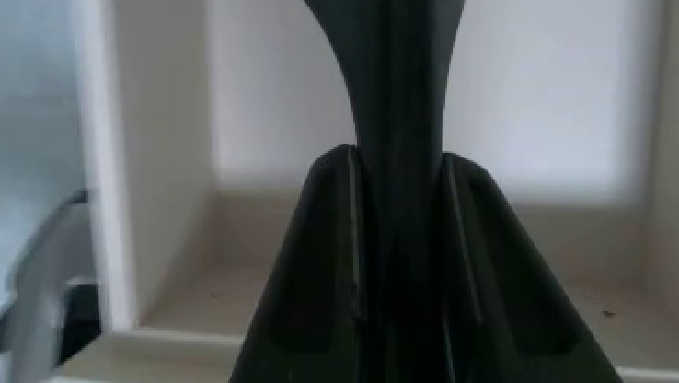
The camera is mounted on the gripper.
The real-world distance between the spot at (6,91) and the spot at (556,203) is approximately 0.86 meters.
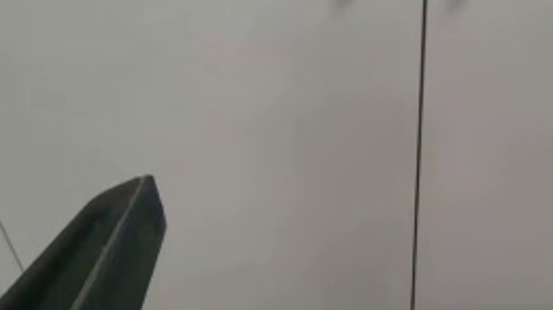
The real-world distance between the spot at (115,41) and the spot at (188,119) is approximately 0.08 meters.
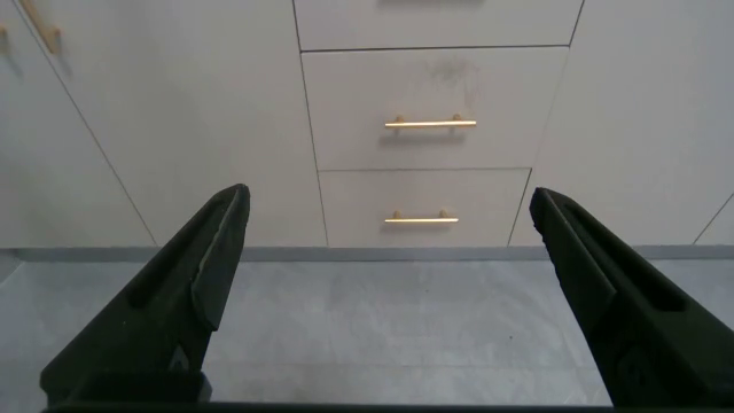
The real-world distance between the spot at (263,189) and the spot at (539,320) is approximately 0.67 meters.
